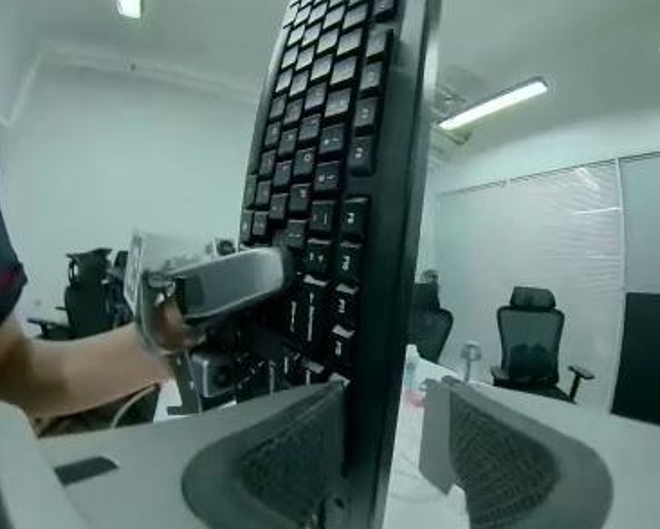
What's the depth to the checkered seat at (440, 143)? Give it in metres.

no checkered seat visible

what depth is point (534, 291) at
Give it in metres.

approx. 1.631 metres

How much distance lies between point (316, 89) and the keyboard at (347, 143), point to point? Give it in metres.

approx. 0.047 metres

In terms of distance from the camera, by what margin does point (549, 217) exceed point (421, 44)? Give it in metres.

approx. 2.033 metres

